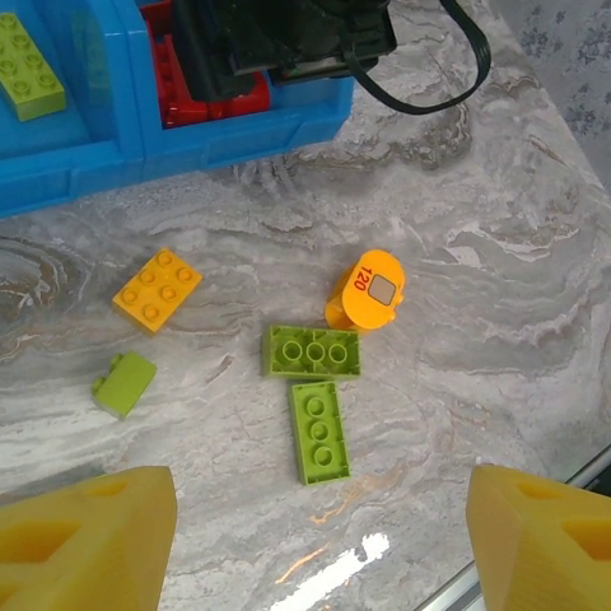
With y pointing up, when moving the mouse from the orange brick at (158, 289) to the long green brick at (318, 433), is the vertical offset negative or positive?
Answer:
negative
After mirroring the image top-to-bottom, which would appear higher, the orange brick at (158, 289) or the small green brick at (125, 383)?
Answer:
the small green brick
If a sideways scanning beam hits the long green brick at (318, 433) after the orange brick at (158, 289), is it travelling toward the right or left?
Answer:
right
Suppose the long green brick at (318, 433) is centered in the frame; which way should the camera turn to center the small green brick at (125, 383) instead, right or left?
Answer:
left
